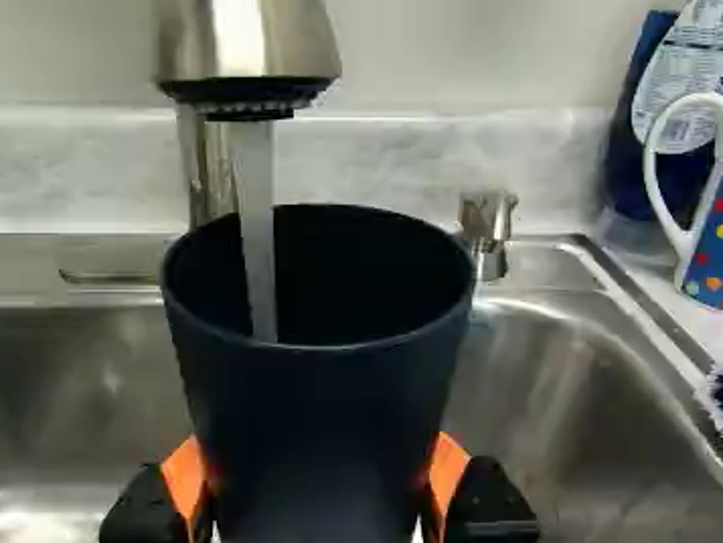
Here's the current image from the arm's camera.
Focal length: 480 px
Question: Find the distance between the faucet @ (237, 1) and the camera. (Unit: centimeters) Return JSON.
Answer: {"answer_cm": 12.1}

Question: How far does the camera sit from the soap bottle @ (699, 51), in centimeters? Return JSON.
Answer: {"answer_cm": 35.0}

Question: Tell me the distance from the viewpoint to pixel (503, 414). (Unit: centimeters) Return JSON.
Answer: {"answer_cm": 34.7}

